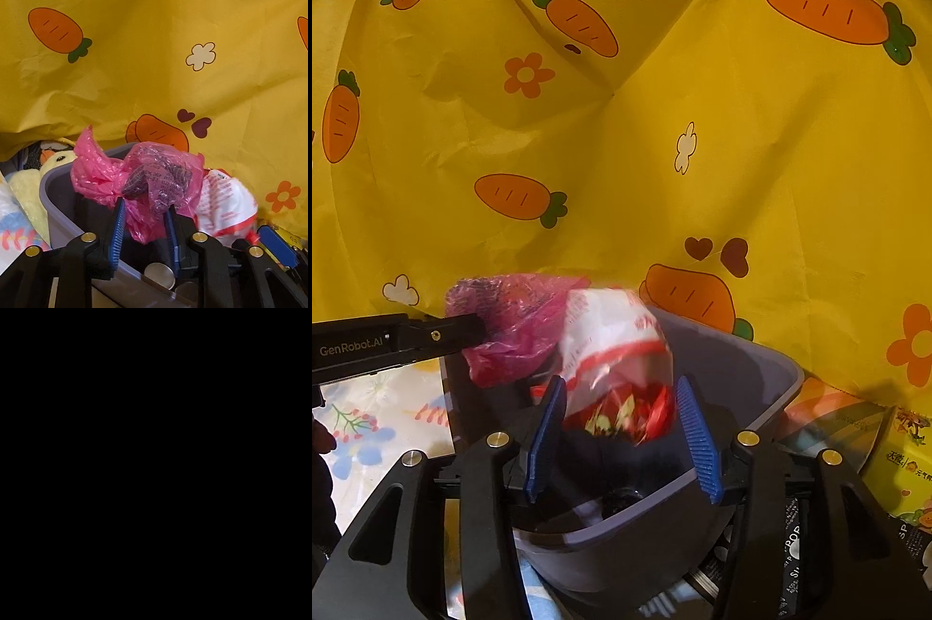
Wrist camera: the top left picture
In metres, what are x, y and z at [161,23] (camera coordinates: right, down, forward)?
(0.022, -0.296, 0.349)

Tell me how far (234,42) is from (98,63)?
0.31 meters

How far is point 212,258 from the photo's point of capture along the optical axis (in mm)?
66

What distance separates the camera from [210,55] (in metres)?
0.32

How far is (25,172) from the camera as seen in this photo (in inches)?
12.02

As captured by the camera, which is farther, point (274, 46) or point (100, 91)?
point (100, 91)

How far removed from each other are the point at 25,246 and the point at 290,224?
509mm

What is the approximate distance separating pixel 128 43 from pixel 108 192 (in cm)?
38.3

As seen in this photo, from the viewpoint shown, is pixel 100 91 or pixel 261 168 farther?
pixel 100 91

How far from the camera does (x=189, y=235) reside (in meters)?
0.08

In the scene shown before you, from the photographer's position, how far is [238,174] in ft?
1.27

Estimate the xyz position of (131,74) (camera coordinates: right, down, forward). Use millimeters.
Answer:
(-52, -188, 411)

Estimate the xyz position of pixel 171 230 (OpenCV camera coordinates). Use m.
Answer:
(0.009, 0.039, 0.089)

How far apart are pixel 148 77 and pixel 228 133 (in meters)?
0.21

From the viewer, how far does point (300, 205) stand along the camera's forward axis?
323mm

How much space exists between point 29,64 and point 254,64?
44.3 centimetres

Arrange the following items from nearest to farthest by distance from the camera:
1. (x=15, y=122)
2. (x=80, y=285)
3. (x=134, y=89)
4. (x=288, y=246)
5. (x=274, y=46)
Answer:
(x=80, y=285) → (x=288, y=246) → (x=274, y=46) → (x=15, y=122) → (x=134, y=89)

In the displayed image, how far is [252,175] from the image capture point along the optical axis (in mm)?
372

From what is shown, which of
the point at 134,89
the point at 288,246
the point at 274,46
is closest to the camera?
the point at 288,246

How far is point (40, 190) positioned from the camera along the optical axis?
0.458 feet

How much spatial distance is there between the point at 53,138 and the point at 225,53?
0.43m

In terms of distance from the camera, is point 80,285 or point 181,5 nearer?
point 80,285

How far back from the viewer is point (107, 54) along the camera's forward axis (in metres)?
0.39
